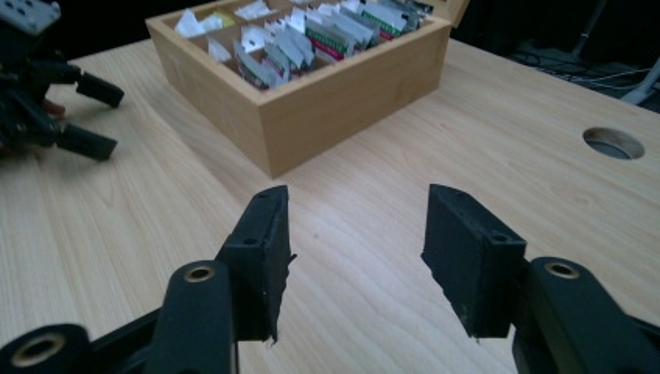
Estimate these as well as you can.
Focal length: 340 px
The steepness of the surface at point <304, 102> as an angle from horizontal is 90°.
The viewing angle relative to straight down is 44°.
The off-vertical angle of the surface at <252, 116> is 0°.
